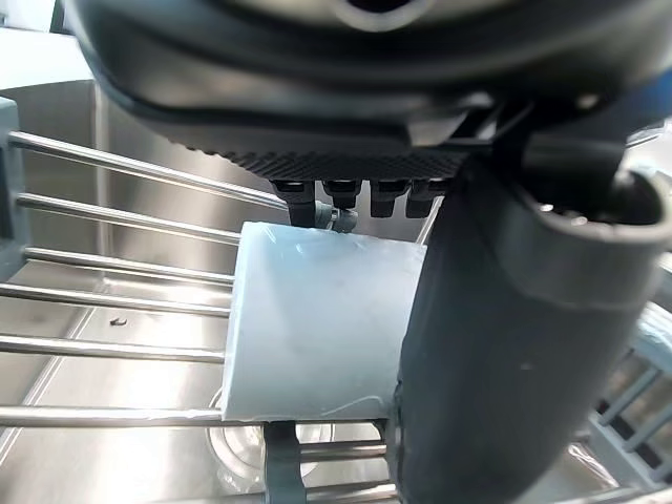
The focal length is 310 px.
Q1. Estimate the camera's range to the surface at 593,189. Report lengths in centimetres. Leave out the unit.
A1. 4.9

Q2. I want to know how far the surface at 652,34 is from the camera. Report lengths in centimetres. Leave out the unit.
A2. 3.7

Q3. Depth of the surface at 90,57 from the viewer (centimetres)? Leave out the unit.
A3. 4.5

